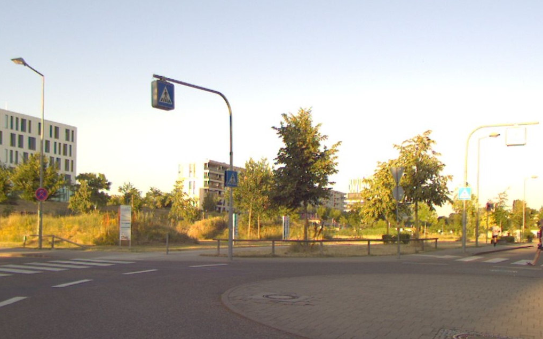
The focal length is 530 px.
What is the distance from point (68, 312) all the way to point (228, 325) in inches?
114

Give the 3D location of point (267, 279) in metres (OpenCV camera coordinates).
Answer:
(-0.10, 2.69, 13.29)

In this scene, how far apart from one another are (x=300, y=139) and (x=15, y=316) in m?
18.8

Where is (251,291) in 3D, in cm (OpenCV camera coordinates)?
(-44, 252, 1120)

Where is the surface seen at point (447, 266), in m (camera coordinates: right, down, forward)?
(5.92, 3.19, 18.30)

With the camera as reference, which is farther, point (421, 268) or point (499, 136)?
point (499, 136)

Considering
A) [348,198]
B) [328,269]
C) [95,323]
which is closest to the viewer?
[95,323]

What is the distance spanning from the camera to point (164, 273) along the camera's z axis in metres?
14.6

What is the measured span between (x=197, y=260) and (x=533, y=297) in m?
11.4

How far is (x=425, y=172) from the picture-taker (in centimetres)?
3202

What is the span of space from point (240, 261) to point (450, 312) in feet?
35.1

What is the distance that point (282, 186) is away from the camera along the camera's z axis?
961 inches

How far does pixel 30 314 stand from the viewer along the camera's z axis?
798 cm

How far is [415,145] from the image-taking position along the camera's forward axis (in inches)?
1269

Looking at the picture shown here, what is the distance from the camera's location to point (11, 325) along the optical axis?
7.13m

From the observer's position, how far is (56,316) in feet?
26.1

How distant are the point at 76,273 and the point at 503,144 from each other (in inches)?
836

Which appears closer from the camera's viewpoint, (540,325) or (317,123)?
(540,325)

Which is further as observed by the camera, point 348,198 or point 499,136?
point 348,198

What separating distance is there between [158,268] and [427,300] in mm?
8575

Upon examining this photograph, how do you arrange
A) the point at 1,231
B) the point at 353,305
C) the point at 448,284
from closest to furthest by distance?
the point at 353,305 → the point at 448,284 → the point at 1,231

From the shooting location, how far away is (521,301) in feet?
34.2

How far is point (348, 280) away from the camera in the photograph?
13.6 meters
